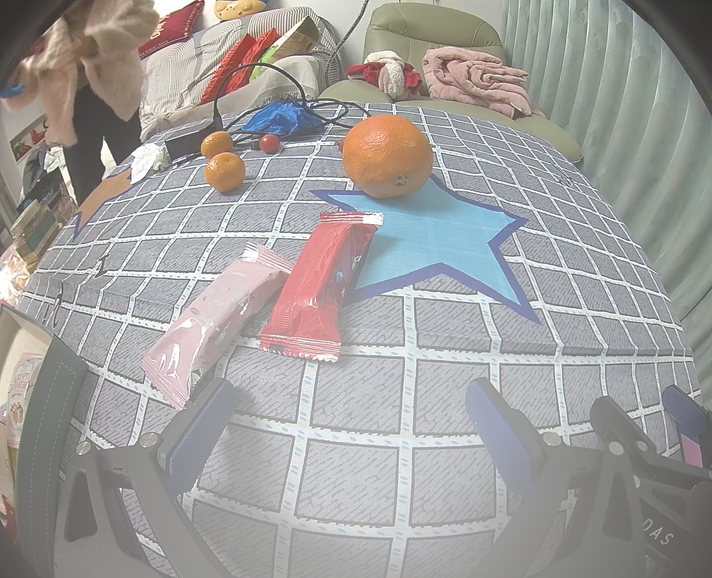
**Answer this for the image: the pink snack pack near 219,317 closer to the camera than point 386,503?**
no

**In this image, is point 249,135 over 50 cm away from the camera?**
no

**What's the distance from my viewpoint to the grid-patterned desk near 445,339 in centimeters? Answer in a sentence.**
The grid-patterned desk near 445,339 lies at roughly 12.2 cm from the camera.

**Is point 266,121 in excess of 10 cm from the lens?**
yes

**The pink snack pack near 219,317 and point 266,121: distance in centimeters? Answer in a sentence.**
The vector from the pink snack pack near 219,317 to point 266,121 has a length of 26.6 cm.

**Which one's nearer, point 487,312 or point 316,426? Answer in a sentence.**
Checking point 487,312 against point 316,426, the one with less depth is point 316,426.

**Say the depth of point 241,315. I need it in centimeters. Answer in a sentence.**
Point 241,315 appears at a camera distance of 11.9 cm.

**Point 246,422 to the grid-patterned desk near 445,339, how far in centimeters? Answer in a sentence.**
Between point 246,422 and the grid-patterned desk near 445,339, the distance is 9.6 cm.

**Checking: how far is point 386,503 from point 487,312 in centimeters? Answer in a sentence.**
The 3D distance between point 386,503 and point 487,312 comes to 10.4 cm.

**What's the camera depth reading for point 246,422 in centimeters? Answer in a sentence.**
From where the picture was taken, point 246,422 is about 10.0 cm away.

